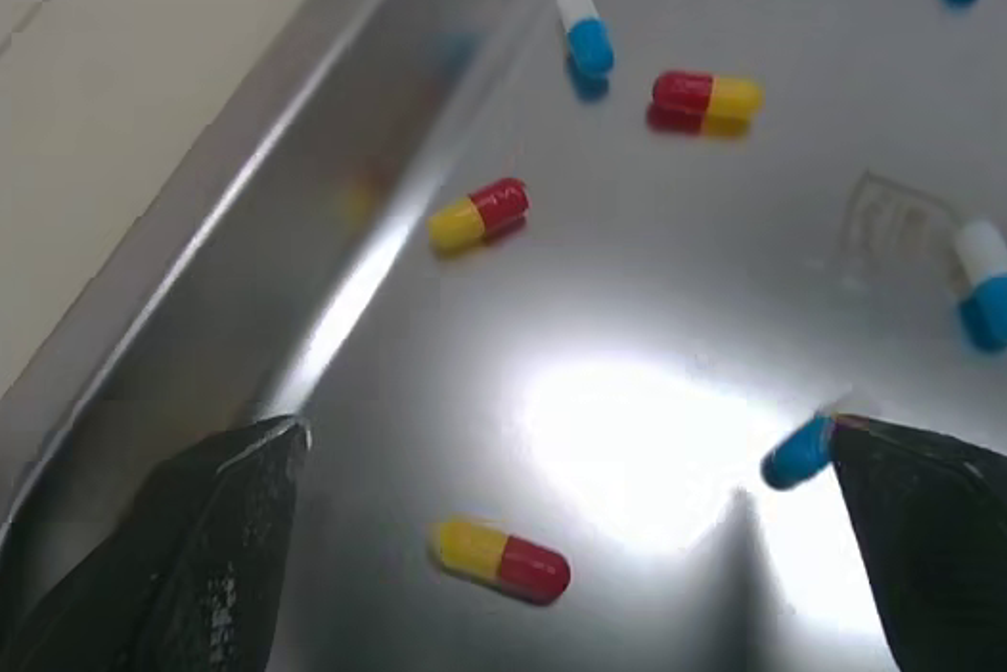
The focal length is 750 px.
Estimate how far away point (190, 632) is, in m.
0.064
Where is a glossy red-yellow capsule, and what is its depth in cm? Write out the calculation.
Position in the image: (504, 560)
Opposite edges: (431, 536), (568, 586)
Span in the image = sqrt((568 - 431)^2 + (586 - 536)^2) = 146 px
Real span: about 2.1 cm
Depth = focal length * real span / span in the image = 750 * 2.1 / 146 = 10.8 cm
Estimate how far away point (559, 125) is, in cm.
14.3
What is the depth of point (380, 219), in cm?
13.4
